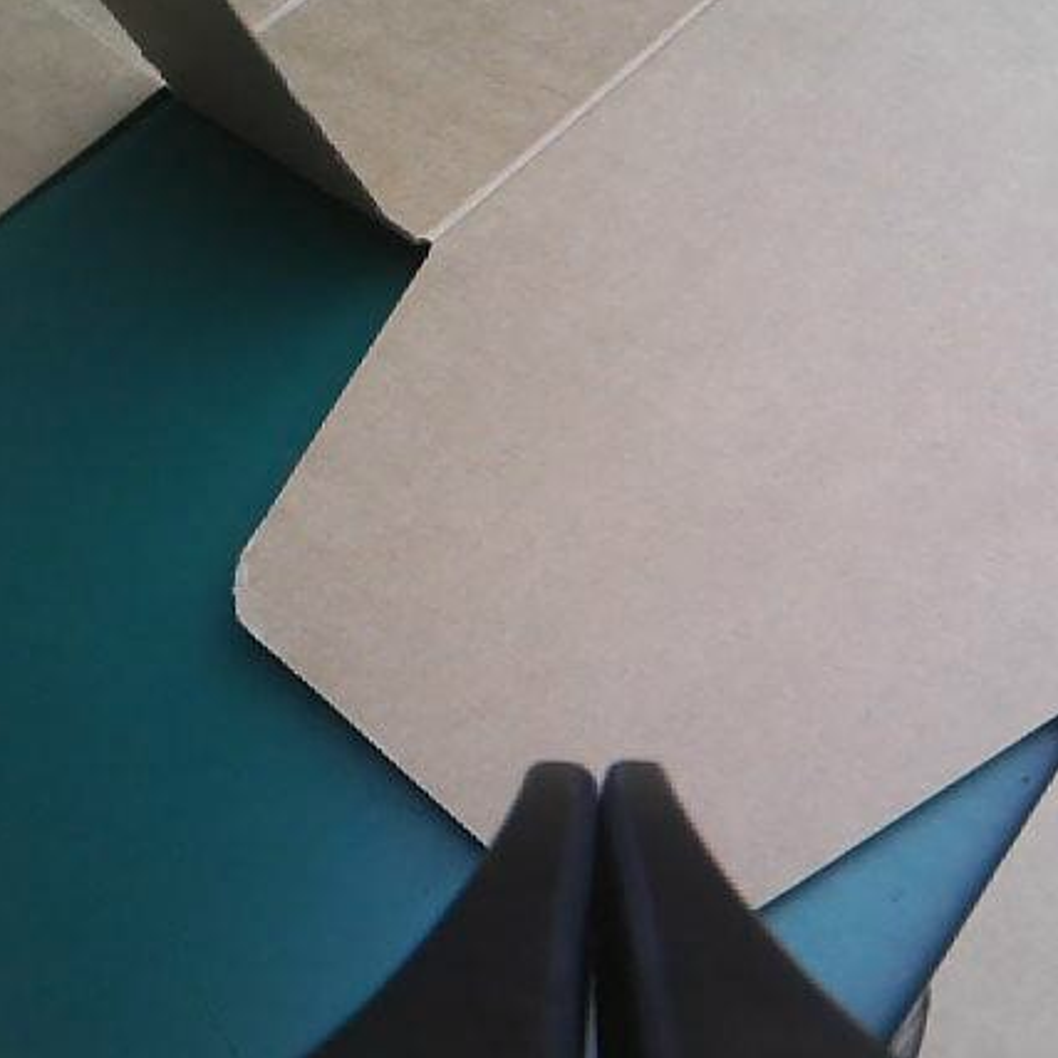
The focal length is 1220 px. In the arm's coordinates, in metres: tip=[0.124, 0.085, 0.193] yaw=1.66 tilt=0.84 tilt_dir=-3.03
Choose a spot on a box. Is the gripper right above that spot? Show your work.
Box: pixel (910, 365)
Going straight down, the gripper lands at: (596, 994)
Gap right in the picture ≈ 0.071 m
Gap up in the picture ≈ 0.138 m
Picture right, in the arm's axes = (cos(yaw), sin(yaw)) = (cos(1.66), sin(1.66)) = (-0.089, 0.996)
Picture up, in the arm's axes = (-sin(yaw), cos(yaw)) = (-0.996, -0.089)
Move = gap right × picture right + gap up × picture up = 0.071 × (-0.089, 0.996) + 0.138 × (-0.996, -0.089) = (-0.144, 0.058) m
Goal = tip + move = (0.124, 0.085) + (-0.144, 0.058) = (-0.020, 0.143) m
Distance to move = √((-0.144)² + 0.058²) = 0.155 m
Lined up (within 0.02 m)? 0.155 ≥ 0.02, so no
